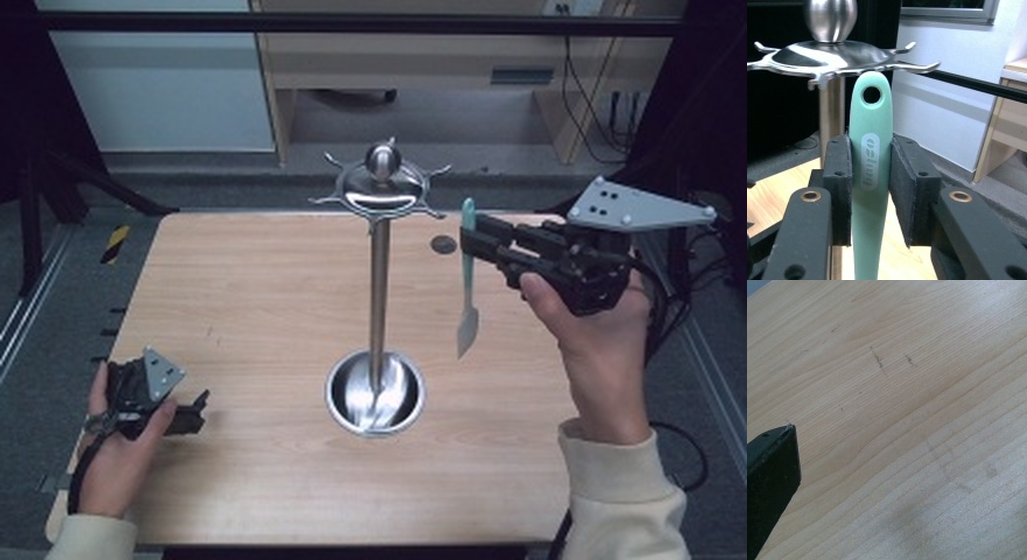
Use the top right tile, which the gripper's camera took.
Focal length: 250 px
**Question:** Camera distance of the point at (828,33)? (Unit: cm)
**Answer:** About 14.5 centimeters

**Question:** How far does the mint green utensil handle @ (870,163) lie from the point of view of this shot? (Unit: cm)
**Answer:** About 10.3 centimeters

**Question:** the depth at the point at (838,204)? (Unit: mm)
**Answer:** About 76 millimeters

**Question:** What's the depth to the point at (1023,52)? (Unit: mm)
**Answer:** About 1511 millimeters

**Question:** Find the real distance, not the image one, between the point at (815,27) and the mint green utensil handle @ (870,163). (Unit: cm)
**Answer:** About 9.2 centimeters

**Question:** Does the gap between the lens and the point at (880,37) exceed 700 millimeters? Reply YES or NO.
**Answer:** YES

